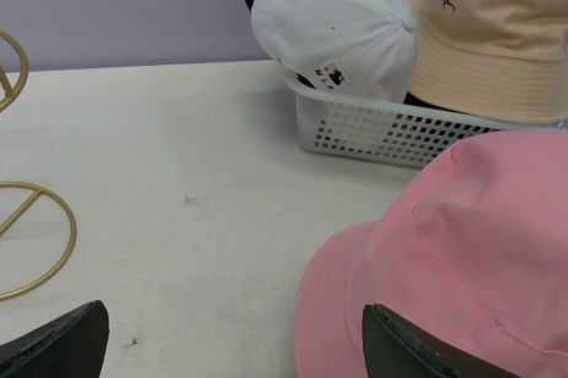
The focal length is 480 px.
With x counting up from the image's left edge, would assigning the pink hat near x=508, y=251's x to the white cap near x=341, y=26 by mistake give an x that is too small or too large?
too large
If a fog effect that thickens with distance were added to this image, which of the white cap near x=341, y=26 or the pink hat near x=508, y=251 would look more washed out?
the white cap
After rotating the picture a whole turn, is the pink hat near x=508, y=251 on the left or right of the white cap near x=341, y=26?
right
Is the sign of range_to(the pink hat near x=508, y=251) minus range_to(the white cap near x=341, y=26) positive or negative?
negative
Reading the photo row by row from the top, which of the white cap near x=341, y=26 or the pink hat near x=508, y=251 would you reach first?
the white cap
